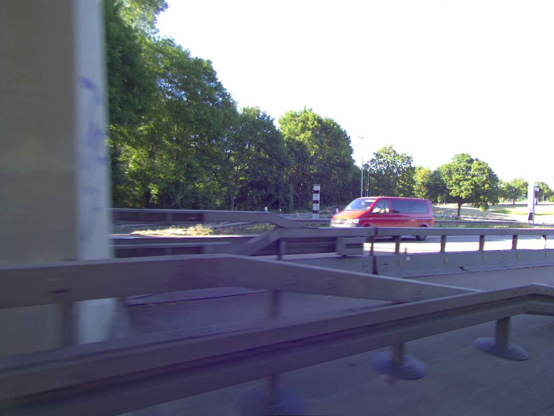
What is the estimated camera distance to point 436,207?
53.0ft

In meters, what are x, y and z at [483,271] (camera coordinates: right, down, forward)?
(4.50, 1.31, 7.11)

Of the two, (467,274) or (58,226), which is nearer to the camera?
(58,226)

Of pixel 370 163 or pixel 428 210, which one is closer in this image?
pixel 428 210

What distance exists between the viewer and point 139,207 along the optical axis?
4653 millimetres

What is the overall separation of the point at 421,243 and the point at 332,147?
131 feet

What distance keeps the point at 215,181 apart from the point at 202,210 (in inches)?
1228

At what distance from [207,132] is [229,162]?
574cm

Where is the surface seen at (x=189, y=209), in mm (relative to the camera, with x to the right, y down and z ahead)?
(-1238, 28, 4949)

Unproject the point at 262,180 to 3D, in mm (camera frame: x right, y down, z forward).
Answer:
(-1572, -3086, 40130)

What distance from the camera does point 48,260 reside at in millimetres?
2751

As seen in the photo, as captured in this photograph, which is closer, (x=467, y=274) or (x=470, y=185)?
(x=467, y=274)

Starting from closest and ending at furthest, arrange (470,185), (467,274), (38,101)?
(38,101), (467,274), (470,185)

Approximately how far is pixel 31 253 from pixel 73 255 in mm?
272

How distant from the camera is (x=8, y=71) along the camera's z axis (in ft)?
8.61

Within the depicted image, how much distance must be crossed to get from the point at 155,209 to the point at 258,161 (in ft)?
98.0

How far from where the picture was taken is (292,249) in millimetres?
5942

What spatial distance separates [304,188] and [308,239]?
5421 centimetres

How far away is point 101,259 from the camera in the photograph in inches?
129

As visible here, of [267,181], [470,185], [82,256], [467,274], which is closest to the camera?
[82,256]

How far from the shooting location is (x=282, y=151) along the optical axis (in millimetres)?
35975

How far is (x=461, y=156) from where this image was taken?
233ft

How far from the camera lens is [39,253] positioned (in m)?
2.73
